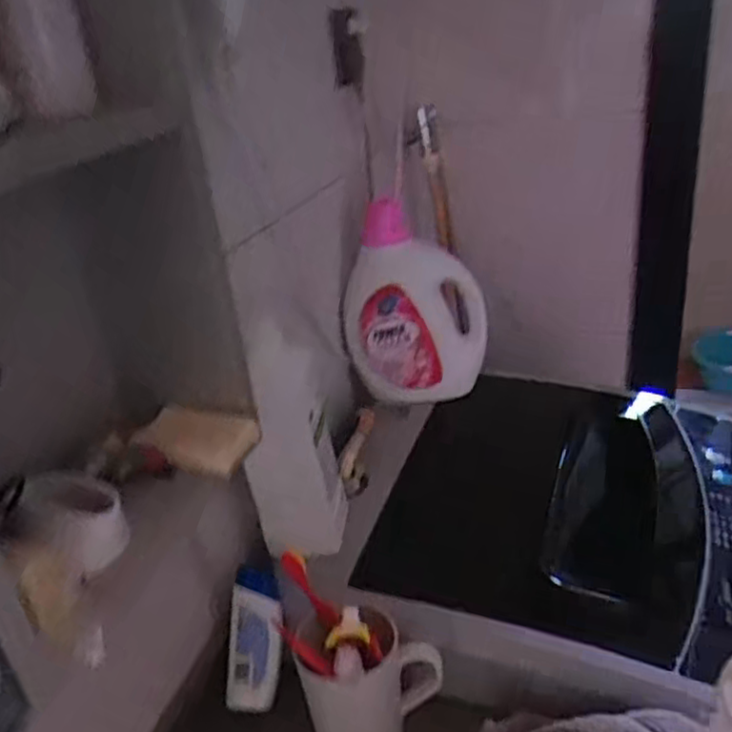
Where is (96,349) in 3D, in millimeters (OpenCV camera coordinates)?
(-201, -12, 515)

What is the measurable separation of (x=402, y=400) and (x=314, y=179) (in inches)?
12.94

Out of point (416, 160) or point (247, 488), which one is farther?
point (416, 160)

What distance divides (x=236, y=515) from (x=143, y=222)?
1.079 ft

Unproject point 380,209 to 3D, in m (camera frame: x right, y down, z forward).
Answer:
(0.019, -0.203, 0.893)

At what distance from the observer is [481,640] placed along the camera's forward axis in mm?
625

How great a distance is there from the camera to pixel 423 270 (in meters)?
0.93

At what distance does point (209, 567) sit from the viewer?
636mm

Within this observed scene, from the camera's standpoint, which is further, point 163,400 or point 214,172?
point 214,172

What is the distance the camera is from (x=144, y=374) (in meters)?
0.52

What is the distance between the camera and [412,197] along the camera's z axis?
122.3cm

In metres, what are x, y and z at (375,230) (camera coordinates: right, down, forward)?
(0.012, -0.181, 0.922)

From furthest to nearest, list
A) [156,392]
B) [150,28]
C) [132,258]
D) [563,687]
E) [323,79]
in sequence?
[323,79] → [563,687] → [156,392] → [132,258] → [150,28]

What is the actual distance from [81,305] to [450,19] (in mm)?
460

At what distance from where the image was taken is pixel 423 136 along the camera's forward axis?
1.10m

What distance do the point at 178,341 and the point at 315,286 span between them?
398 millimetres

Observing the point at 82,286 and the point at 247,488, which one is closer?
the point at 82,286

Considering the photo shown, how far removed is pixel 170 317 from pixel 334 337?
0.46m

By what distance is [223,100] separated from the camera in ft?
2.06

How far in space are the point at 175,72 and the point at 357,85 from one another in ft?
2.04

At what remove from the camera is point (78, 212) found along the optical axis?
45.0 centimetres

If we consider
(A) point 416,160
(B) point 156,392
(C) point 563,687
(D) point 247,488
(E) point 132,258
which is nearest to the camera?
(E) point 132,258

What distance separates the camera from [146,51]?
360 mm
